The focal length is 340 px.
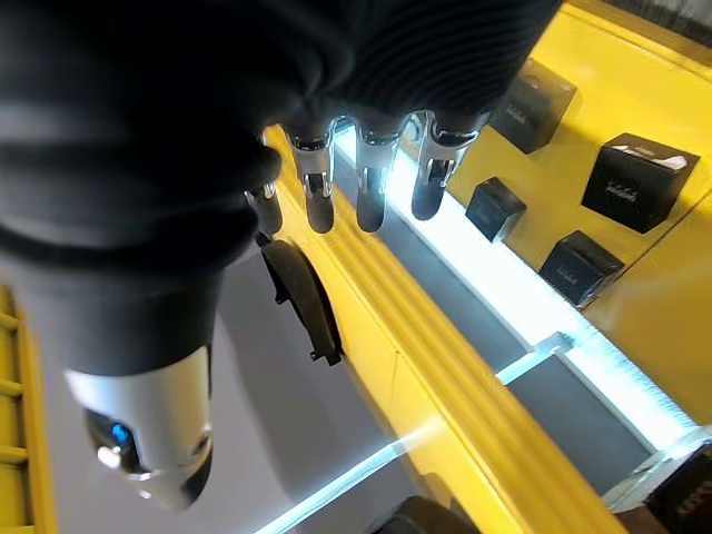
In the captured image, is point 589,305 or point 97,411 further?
point 589,305

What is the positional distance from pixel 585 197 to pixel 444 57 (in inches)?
24.54

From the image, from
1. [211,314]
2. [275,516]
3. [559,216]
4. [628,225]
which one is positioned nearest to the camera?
[211,314]

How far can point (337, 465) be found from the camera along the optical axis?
2.978 ft

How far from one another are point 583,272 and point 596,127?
239 mm

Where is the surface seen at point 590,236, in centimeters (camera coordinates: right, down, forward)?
(42.5, -7.4, 59.2)

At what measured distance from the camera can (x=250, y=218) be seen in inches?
2.39

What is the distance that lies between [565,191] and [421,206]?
0.570 m

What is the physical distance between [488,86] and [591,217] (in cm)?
64.4

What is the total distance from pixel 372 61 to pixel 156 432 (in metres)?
0.114

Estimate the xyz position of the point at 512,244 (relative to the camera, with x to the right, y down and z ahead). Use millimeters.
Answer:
(378, -79, 774)

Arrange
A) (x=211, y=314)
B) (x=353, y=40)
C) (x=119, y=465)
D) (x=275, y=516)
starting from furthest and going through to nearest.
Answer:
(x=275, y=516)
(x=119, y=465)
(x=211, y=314)
(x=353, y=40)

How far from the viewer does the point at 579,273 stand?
60.5 centimetres

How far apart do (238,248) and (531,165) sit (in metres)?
0.710

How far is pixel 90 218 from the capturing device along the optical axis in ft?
0.154

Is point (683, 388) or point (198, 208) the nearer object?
point (198, 208)

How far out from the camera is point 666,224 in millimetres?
484

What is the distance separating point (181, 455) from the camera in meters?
0.128

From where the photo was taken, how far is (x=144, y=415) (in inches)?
3.71

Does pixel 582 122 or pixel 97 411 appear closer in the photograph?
pixel 97 411

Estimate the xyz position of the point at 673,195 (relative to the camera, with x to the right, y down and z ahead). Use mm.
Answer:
(444, -113, 455)

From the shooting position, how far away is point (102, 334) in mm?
66

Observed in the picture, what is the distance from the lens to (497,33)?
0.179 feet
